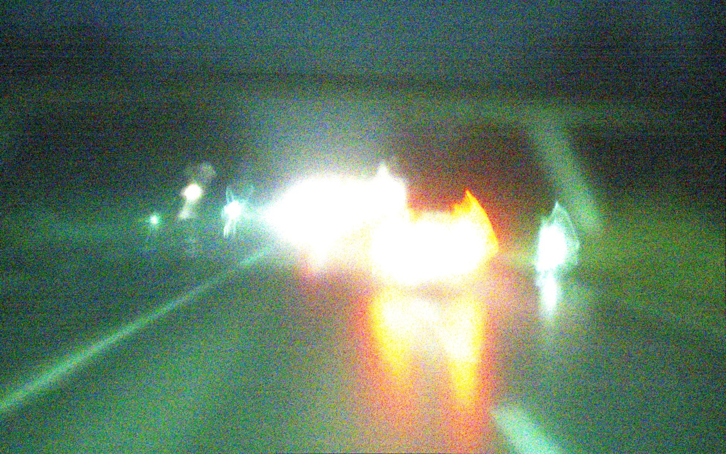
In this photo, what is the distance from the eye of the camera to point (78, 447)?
8237 mm

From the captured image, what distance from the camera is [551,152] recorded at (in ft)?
153

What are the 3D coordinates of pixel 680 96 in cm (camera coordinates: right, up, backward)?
(1105, 432, -4471)

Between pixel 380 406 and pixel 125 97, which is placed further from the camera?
pixel 125 97

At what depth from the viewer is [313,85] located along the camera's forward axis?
4454cm

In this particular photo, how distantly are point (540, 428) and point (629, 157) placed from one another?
48.9m

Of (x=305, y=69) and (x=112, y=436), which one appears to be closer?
(x=112, y=436)

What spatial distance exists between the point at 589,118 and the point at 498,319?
2610 centimetres

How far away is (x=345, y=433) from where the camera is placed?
8662 mm

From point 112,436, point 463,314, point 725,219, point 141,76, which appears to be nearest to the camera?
point 112,436

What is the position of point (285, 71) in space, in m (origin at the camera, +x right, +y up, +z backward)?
(-2.59, 5.16, -44.51)

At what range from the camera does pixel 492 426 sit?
9181mm

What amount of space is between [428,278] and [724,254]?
40.3 feet

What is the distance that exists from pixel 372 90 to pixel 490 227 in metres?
23.7

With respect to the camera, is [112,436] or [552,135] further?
[552,135]

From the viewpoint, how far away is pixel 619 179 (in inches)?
2214

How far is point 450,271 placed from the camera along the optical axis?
21.6m

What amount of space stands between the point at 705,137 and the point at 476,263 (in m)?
19.3

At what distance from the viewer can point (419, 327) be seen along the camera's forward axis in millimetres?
21581

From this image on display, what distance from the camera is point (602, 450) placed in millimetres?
8398

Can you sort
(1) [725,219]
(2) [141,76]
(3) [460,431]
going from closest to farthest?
(3) [460,431], (1) [725,219], (2) [141,76]

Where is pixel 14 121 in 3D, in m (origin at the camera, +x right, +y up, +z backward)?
(-12.46, 3.62, -46.69)

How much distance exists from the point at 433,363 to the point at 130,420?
1299 centimetres
